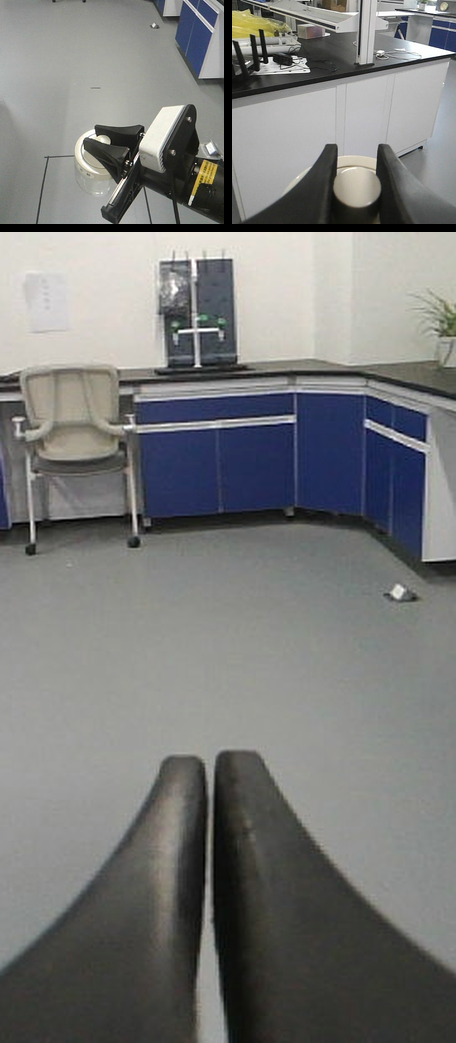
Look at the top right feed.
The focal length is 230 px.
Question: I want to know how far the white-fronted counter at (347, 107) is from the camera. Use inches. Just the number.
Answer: 48.5

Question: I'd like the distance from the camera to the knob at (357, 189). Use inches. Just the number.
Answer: 3.7

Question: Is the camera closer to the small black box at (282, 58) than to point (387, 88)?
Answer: yes

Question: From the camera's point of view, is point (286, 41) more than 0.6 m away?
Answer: yes

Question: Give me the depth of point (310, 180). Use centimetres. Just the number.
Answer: 8.9

